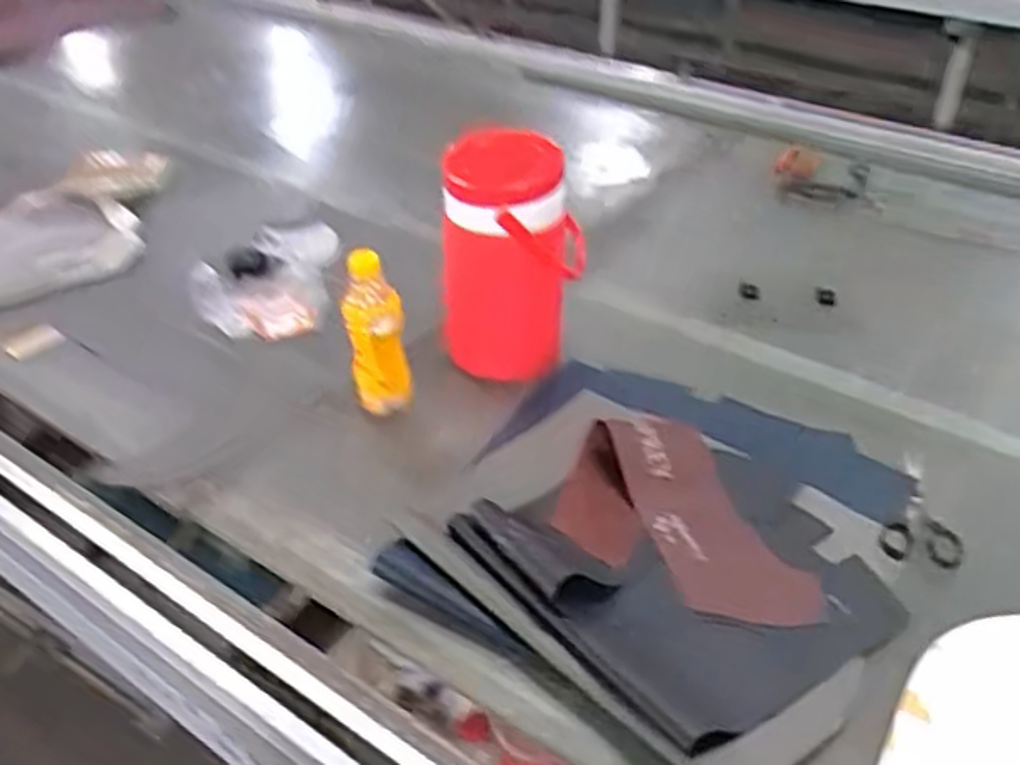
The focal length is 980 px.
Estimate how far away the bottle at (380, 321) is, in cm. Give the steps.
Endpoints: (360, 247), (391, 414)
True size ≈ 17.7 cm
Size in the image = √((391 − 360)² + (414 − 247)²) = 170 px
Depth = focal length × true size / size in the image = 980 × 17.7 / 170 = 102.0 cm
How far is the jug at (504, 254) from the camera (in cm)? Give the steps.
Endpoints: (508, 127), (513, 383)
True size ≈ 28.2 cm
Size in the image = √((513 − 508)² + (383 − 127)²) = 256 px
Depth = focal length × true size / size in the image = 980 × 28.2 / 256 = 108.0 cm
